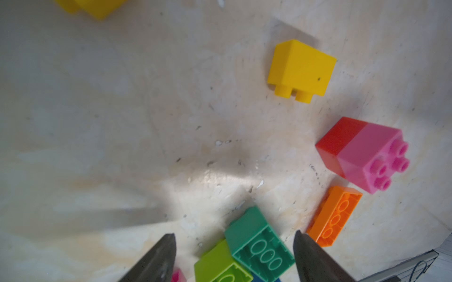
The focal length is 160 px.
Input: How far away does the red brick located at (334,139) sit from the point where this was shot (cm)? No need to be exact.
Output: roughly 12 cm
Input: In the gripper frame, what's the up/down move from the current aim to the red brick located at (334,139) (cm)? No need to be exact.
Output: 4 cm up
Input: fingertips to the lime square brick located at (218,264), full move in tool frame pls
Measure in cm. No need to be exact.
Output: 1 cm left, 3 cm down and 0 cm forward
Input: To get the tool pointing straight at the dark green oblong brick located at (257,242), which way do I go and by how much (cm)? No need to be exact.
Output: 2 cm right and 1 cm down
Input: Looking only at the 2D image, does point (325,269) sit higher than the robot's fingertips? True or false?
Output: false
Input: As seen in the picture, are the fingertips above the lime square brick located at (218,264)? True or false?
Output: true
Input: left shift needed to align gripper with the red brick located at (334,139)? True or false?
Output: false
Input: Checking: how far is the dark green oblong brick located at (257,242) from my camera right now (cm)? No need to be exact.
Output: roughly 11 cm
